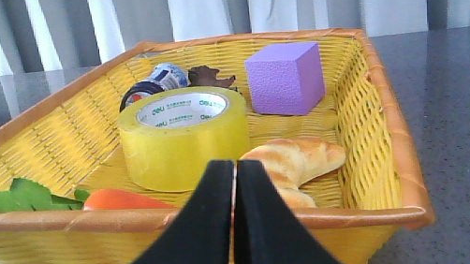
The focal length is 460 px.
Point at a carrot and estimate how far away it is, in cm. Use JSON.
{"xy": [104, 198], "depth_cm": 27.3}
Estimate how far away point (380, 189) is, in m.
0.24
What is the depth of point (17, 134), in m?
0.35
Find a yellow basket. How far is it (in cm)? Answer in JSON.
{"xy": [61, 143], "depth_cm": 39.4}
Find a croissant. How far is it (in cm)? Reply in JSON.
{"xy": [291, 161], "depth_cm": 32.0}
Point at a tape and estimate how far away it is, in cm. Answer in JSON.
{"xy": [175, 129], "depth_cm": 35.7}
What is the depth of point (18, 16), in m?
0.83
